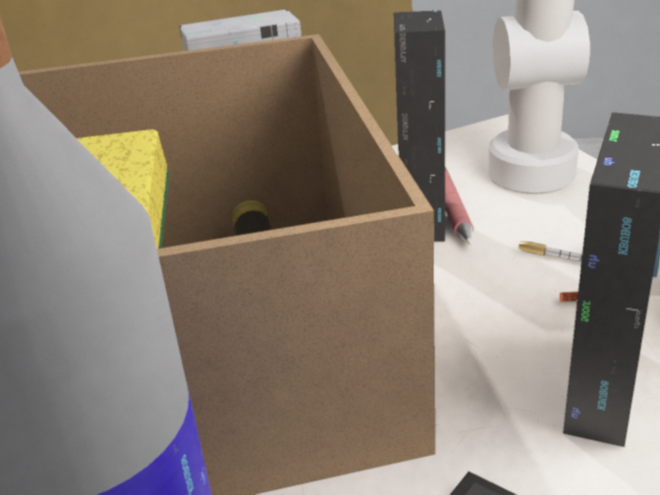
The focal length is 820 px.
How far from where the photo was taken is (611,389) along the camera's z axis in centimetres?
46.6

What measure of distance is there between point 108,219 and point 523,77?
1.702ft

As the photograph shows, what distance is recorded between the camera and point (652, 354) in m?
0.554

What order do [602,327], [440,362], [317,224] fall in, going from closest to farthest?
[317,224]
[602,327]
[440,362]

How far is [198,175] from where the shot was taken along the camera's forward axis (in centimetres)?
68.8

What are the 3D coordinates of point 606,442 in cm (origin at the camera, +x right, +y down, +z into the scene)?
(16.7, 11.8, 48.7)

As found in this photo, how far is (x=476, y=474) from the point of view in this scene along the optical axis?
461 mm

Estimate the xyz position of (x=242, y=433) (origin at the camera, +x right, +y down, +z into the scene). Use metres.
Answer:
(-0.048, 0.102, 0.452)

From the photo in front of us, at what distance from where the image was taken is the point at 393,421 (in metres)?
0.471

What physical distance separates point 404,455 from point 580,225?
0.311 m

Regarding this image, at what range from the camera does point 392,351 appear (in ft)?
1.456

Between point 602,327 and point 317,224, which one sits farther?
point 602,327

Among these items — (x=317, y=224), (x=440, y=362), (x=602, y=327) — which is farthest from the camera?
(x=440, y=362)

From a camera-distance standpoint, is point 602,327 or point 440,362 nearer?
point 602,327

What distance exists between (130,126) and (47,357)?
0.429m

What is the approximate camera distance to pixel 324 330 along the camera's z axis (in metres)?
0.427

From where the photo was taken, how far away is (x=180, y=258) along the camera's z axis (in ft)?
1.273

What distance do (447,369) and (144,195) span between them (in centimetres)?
23.2

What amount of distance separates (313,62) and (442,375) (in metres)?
0.273

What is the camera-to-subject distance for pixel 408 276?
420 mm

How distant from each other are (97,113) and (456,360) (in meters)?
0.334

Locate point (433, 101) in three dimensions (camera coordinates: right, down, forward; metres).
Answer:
(0.080, -0.113, 0.628)
